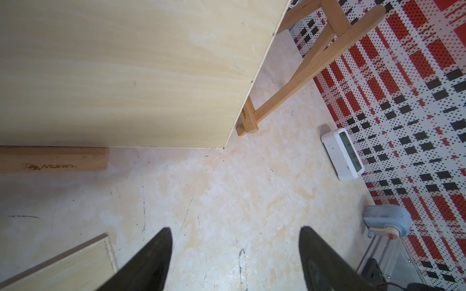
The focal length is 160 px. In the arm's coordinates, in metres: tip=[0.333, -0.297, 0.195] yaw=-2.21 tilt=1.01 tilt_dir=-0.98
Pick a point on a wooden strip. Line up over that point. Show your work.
Wooden strip: at (295, 13)
Going straight down, the gripper lands at: (177, 232)
Offset right in the image ≈ 0.118 m
Offset up in the image ≈ 0.318 m
Image right, in the arm's axes = (cos(yaw), sin(yaw)) = (cos(-2.21), sin(-2.21)) = (-0.597, -0.803)
Image up, in the arm's axes = (-sin(yaw), cos(yaw)) = (0.803, -0.597)
Move = offset right × image right + offset up × image up = 0.118 × (-0.597, -0.803) + 0.318 × (0.803, -0.597) = (0.185, -0.285) m
New position = tip + move = (0.333, -0.297) + (0.185, -0.285) = (0.518, -0.582) m
Distance to move = √(0.185² + (-0.285)²) = 0.340 m
Lined up before moving (within 0.02 m)? 0.340 ≥ 0.02, so no
